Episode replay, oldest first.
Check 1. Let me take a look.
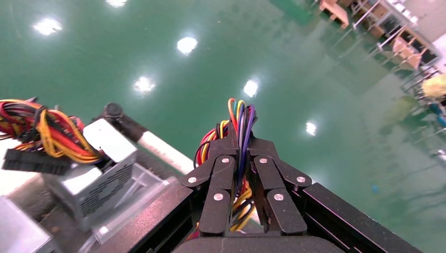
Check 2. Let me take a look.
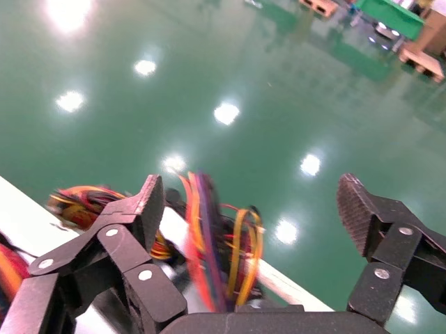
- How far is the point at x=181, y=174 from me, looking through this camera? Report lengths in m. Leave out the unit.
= 1.73
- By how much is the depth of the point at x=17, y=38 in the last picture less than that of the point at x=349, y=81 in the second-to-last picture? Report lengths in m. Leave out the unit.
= 1.48
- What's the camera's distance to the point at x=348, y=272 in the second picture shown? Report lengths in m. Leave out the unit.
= 1.67
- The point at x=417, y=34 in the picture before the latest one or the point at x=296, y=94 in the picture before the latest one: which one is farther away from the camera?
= point at x=417, y=34 in the picture before the latest one
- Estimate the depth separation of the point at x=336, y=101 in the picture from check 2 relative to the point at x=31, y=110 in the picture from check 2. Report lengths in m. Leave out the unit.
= 1.38
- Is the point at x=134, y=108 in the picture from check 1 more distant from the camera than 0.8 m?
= Yes.
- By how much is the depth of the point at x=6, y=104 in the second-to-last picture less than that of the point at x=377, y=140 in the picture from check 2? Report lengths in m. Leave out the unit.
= 2.56
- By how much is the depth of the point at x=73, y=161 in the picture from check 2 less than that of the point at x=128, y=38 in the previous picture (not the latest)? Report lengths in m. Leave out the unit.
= 0.27
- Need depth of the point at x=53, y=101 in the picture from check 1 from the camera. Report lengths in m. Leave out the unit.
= 1.30
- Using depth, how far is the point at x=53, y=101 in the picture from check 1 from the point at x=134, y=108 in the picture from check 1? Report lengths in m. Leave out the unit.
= 0.44
